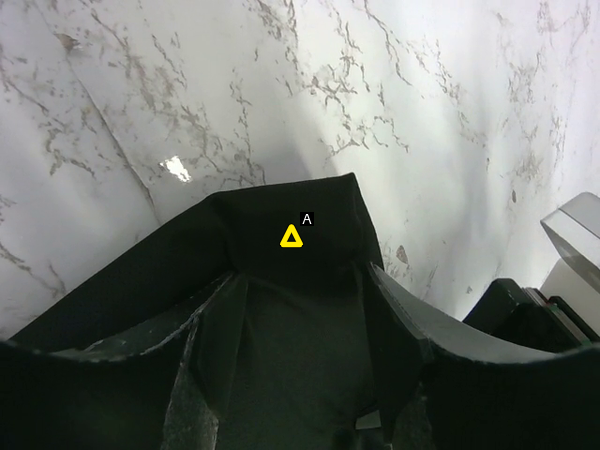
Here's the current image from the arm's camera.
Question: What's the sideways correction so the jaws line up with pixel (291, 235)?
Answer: 0.4 centimeters to the left

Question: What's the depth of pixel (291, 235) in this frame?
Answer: 14.8 centimeters

